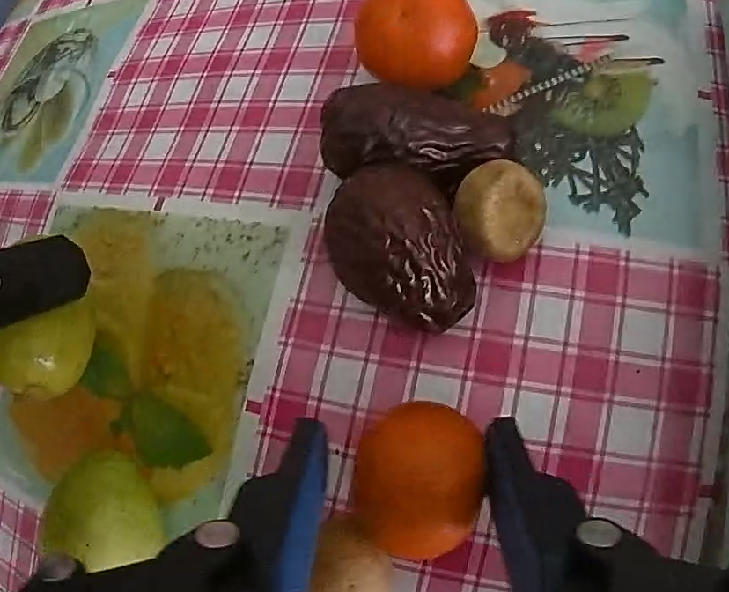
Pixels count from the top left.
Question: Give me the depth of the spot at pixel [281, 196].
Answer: approx. 17.5 centimetres

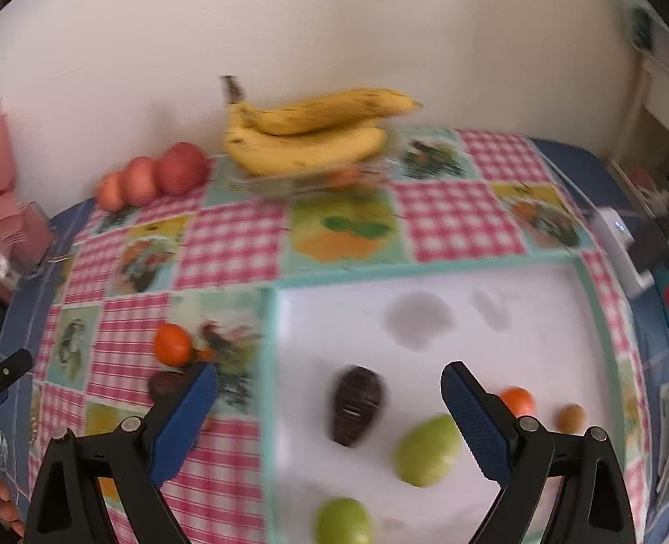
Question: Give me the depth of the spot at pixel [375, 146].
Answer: approx. 28.3 centimetres

